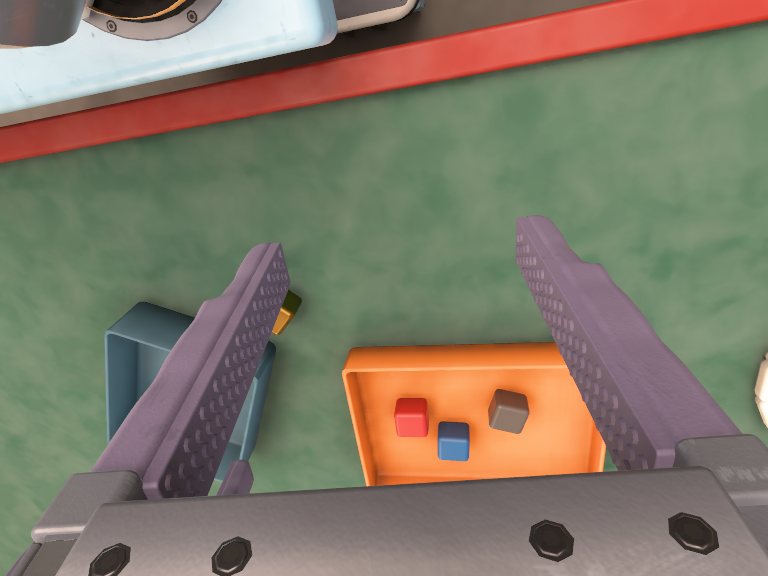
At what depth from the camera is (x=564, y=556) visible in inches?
2.02

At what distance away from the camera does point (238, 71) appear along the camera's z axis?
1.11 metres

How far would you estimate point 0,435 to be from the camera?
2.219ft

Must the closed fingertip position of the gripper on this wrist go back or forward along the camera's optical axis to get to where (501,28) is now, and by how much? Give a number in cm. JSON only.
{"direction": "forward", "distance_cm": 17.1}

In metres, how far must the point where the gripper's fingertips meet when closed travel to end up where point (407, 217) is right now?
0.27

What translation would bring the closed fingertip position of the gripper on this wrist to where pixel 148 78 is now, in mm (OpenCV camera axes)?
(-142, -108, 107)

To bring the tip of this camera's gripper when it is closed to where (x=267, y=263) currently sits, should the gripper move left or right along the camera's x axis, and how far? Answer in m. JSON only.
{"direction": "left", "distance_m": 0.042}

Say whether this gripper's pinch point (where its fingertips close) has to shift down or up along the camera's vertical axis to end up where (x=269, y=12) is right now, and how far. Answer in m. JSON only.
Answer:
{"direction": "up", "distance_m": 0.130}

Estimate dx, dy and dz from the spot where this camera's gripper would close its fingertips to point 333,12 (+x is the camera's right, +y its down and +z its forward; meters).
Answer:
(-0.034, -0.146, 0.106)

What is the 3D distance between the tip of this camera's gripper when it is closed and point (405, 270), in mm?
291

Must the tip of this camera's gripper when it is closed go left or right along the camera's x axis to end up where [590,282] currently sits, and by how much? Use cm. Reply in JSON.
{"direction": "right", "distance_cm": 4.6}

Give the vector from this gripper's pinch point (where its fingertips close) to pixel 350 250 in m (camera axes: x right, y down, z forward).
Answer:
(-0.037, -0.023, 0.288)

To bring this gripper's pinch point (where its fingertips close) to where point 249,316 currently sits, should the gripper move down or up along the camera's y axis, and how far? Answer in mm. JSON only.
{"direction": "down", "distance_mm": 21}

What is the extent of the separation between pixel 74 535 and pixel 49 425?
0.73 m

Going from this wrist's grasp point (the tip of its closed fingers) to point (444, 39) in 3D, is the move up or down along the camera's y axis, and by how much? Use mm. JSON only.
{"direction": "up", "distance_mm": 169}

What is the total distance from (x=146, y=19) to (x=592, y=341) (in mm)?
279

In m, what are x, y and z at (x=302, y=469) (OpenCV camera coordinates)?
(-0.107, 0.238, 0.623)

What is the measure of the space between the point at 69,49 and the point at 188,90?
12.7cm

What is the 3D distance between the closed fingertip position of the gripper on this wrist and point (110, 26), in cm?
22.0

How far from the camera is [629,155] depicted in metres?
0.38
